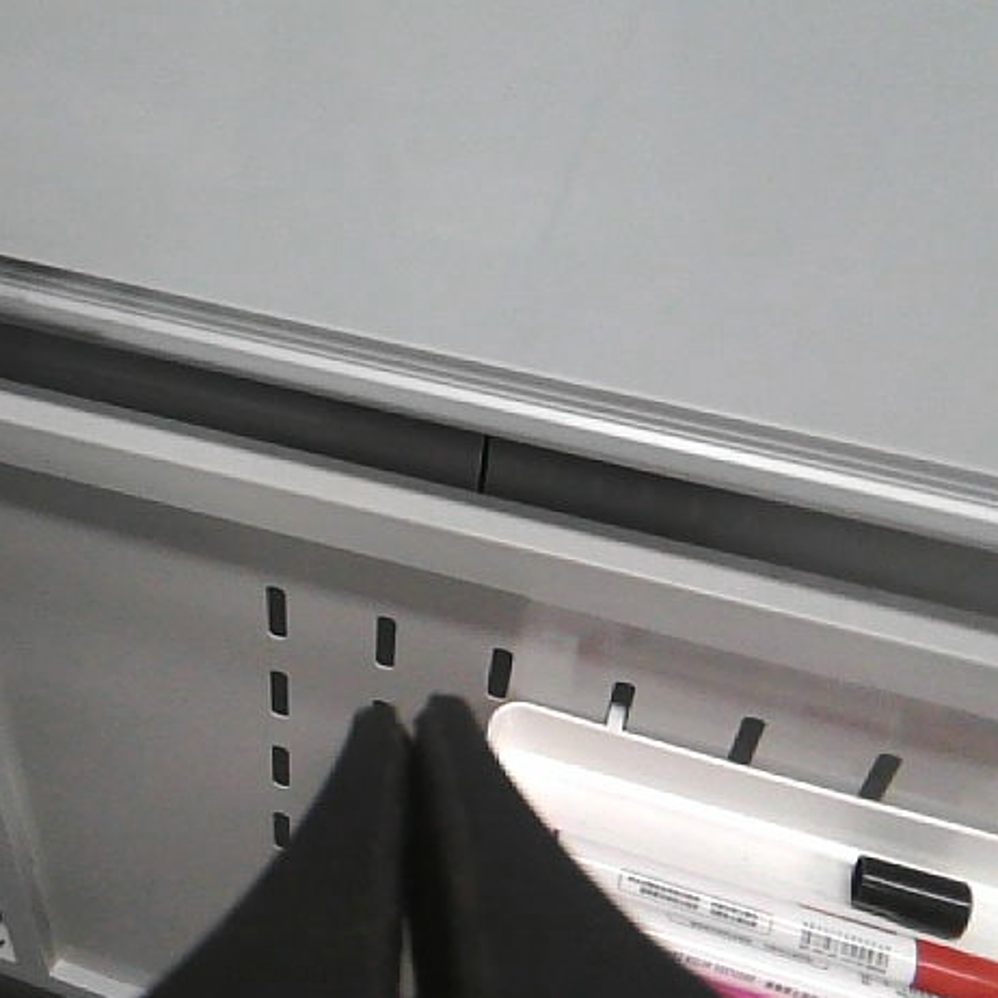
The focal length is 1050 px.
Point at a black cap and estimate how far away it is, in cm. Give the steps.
Pixel: (910, 888)
Opposite edges: (901, 922), (919, 869)
Size in pixels = sqrt((919 - 901)**2 + (922 - 869)**2) = 56 px
Physical size ~ 1.7 cm
Distance = focal length * physical size / size in pixels = 1050 * 1.7 / 56 = 31.9 cm
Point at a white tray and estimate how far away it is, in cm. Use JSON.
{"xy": [737, 828], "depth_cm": 34.0}
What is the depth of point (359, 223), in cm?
26.5
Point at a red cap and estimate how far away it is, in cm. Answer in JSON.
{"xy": [964, 977], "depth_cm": 30.1}
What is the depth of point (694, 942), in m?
0.307
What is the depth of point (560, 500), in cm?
30.4
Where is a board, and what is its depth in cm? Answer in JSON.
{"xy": [586, 193], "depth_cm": 24.4}
